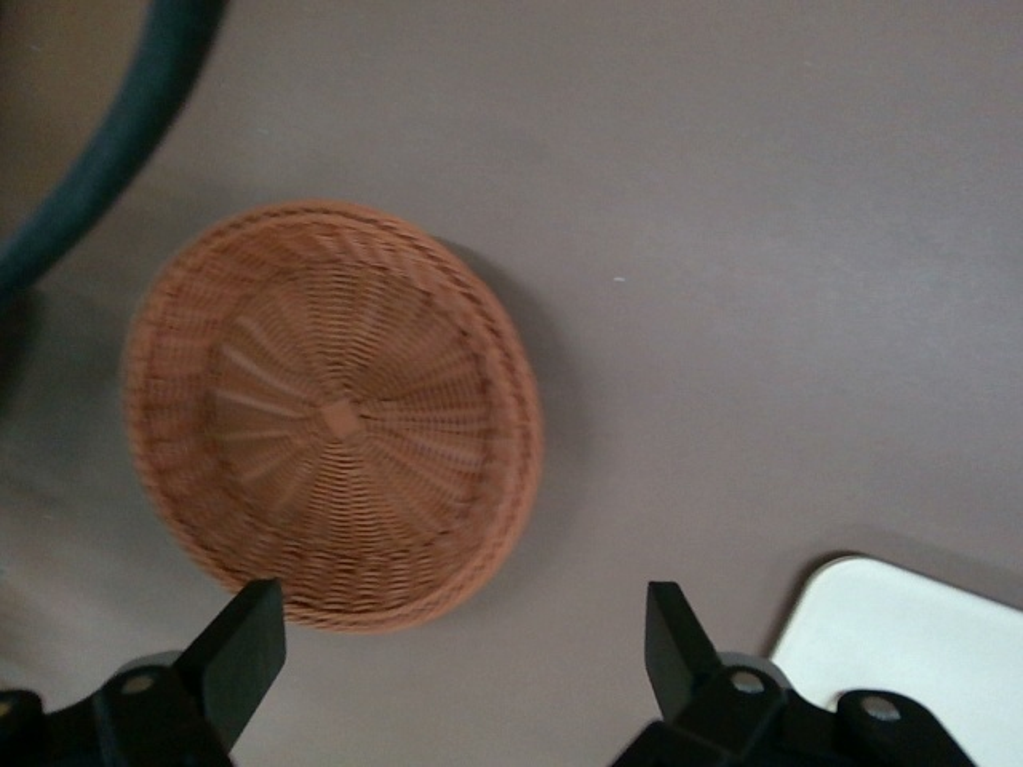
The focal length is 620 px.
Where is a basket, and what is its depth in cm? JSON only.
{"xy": [331, 403], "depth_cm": 44.0}
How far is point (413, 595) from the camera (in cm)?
42.9
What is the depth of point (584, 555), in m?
0.450
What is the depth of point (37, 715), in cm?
10.3
